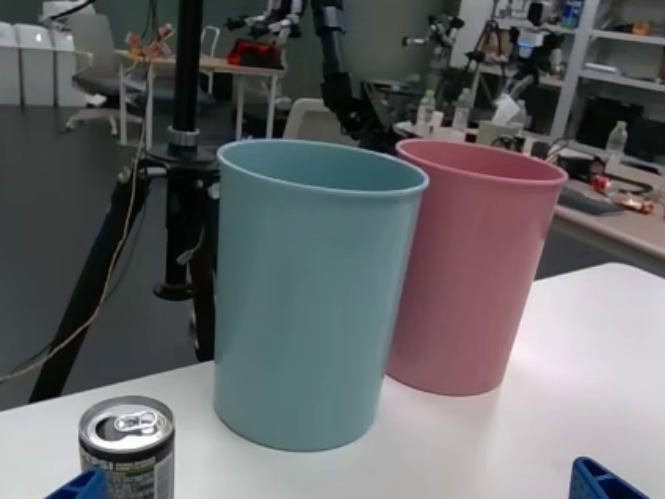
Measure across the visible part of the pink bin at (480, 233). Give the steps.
True span ≈ 26.6 cm
Opposite edges: (436, 392), (485, 148)
Span in pixels = √((485 − 436)² + (392 − 148)²) = 249 px
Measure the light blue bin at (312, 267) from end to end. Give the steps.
True span ≈ 26.7 cm
Opposite edges: (318, 449), (323, 143)
Span in pixels = √((323 − 318)² + (449 − 143)²) = 306 px
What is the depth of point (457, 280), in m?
0.559
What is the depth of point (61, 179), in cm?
395.3
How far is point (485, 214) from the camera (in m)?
0.529
